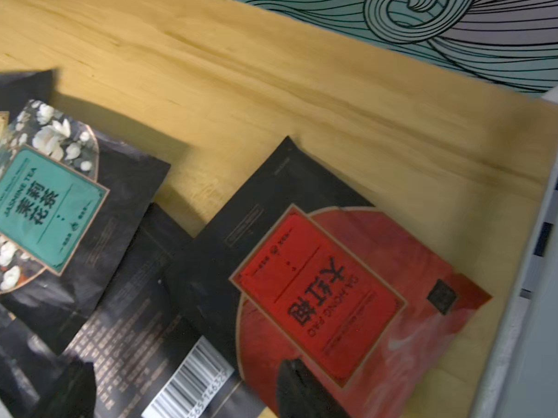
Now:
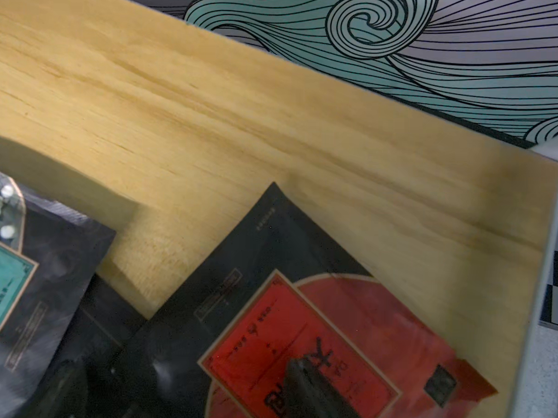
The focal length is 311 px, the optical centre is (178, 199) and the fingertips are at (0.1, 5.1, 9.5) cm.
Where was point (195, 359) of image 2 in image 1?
[226, 276]
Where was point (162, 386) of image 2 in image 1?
[199, 299]
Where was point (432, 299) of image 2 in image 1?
[438, 224]
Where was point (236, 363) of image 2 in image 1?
[261, 279]
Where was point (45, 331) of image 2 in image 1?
[116, 239]
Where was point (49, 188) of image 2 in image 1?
[116, 132]
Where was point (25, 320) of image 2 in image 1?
[100, 231]
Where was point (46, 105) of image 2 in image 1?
[108, 69]
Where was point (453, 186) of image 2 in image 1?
[462, 130]
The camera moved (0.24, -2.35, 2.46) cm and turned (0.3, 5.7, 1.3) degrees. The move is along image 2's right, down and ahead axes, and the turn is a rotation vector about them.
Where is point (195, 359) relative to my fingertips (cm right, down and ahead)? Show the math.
Match in image 1: (226, 276)
Lens distortion: small
Corrected for the turn = (226, 276) rotated by (-0.3, -5.7, -1.3) degrees = (196, 276)
Disparity in y = 276 - 359 = -83 px
Pixels from centre = 276 - 199 = 77 px
Depth = (focal length · move down - pixels from centre · move ahead) / disparity = (311 · (-2.35) - 77 · 2.46) / (-83) = (-730.85 - 189.42) / (-83) = -920.27 / (-83) = 11.1 cm
Right of the camera ≈ 0.6 cm
Down from the camera ≈ 5.4 cm
Offset = (right, down, depth) - fingertips = (0.6, 5.4, 11.1) - (0.1, 5.1, 9.5) = (0.5, 0.3, 1.6) cm
Would closing now pinch that exact spot? maybe
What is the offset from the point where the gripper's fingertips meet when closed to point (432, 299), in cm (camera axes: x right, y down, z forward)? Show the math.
Match in image 1: (438, 224)
Lens distortion: small
Corrected for the turn = (438, 224) rotated by (-0.3, -5.7, -1.3) degrees = (390, 219)
Disparity in y = 219 - 299 = -80 px
Pixels from centre = 219 - 199 = 20 px
Depth = (focal length · move down - pixels from centre · move ahead) / disparity = (311 · (-2.35) - 20 · 2.46) / (-80) = (-730.85 - 49.2) / (-80) = -780.05 / (-80) = 9.8 cm
Right of the camera ≈ 7.9 cm
Down from the camera ≈ 2.9 cm
Offset = (right, down, depth) - fingertips = (7.9, 2.9, 9.8) - (0.1, 5.1, 9.5) = (7.8, -2.2, 0.3) cm
Would closing now pinch that exact spot? no
